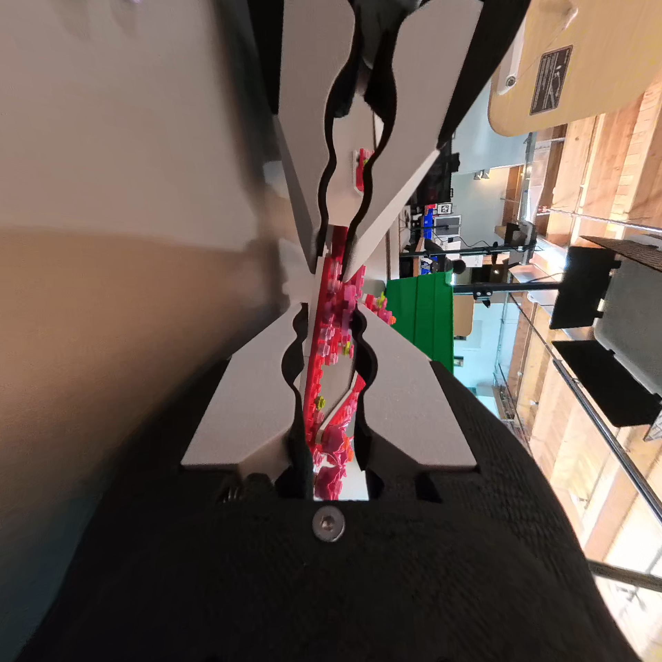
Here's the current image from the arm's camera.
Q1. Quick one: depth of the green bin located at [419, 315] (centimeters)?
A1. roughly 41.1cm

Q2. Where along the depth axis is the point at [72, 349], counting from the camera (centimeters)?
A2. roughly 6.1cm

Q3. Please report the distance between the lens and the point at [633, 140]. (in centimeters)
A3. roughly 384.5cm

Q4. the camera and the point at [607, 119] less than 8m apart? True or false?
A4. true

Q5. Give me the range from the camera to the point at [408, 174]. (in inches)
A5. roughly 4.3in

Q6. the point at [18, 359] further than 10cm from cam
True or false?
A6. false

